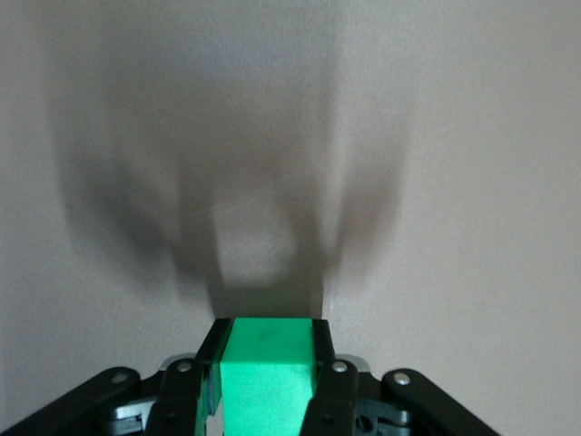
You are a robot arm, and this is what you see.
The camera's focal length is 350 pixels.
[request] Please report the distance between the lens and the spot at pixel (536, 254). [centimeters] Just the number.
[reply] 15.3
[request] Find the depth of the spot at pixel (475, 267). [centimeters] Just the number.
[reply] 15.5
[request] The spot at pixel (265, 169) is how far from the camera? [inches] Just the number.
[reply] 5.6
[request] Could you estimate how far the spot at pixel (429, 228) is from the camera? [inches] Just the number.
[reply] 5.9
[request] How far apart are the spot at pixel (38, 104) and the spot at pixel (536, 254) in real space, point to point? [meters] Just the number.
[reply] 0.213
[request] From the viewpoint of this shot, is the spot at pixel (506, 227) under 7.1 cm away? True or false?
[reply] false
